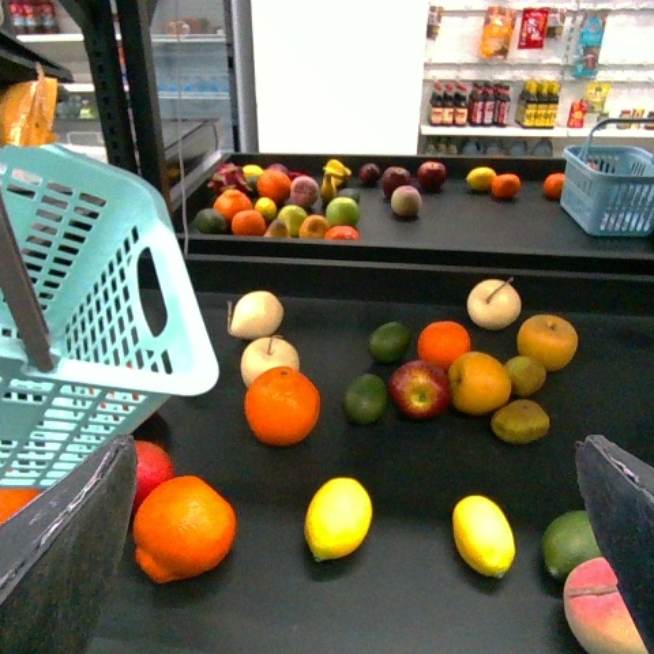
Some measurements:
(1) An arrow drawn on the photo from the orange at column 185, row 521 to the lemon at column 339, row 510 points which way horizontally, right or left?
[1] right
[2] left
Solution: 1
(2) Suppose a straight sweep across the picture passes the orange at column 185, row 521 and then the lemon. Does it end on the left or right side?
[1] right
[2] left
Solution: 1
